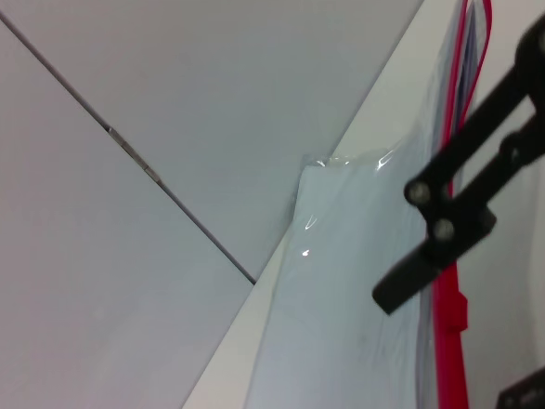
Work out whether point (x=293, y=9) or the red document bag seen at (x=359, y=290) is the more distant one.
Point (x=293, y=9).
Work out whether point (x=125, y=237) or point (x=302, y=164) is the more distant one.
Point (x=302, y=164).
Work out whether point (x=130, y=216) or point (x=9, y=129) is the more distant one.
Point (x=130, y=216).
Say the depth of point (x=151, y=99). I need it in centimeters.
34.4 cm.
